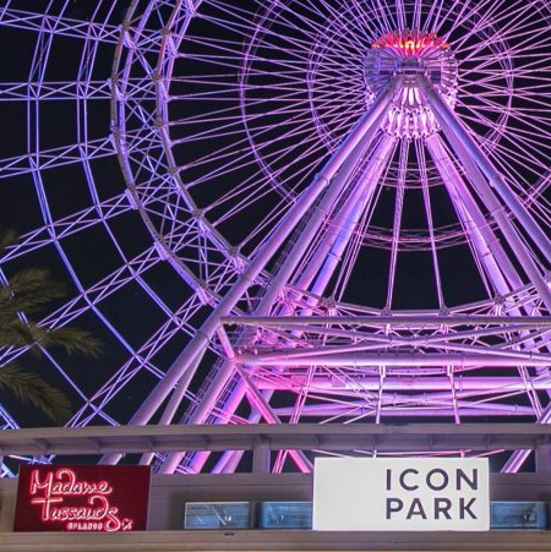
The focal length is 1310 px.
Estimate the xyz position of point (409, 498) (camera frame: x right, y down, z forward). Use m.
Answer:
(2.91, 4.82, 28.42)

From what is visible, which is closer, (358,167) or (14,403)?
(358,167)

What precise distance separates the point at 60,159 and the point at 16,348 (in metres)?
4.77

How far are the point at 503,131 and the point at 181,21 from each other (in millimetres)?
7985

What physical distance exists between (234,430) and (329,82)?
28.9 feet

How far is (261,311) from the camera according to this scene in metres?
30.3

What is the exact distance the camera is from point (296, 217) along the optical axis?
98.9 feet

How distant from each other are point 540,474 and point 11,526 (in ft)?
42.4

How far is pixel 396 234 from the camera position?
32.7m

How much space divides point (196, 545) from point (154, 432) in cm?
502

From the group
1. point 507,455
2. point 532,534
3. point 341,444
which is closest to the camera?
point 532,534

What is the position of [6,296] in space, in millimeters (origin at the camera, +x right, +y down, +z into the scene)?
(-4560, 343, 22983)

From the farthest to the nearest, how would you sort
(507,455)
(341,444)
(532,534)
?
(507,455) → (341,444) → (532,534)

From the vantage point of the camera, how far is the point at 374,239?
3291 cm

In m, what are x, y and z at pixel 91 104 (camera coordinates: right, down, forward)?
(-4.27, -4.00, 30.95)

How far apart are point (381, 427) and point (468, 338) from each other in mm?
3068

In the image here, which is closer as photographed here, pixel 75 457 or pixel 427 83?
pixel 427 83

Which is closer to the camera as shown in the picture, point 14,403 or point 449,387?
point 449,387

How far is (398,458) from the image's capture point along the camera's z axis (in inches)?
1133

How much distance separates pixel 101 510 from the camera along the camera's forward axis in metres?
30.0

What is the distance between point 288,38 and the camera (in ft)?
96.9

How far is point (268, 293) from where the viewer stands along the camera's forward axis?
30.5 m

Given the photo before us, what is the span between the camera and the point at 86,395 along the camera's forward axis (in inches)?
1249
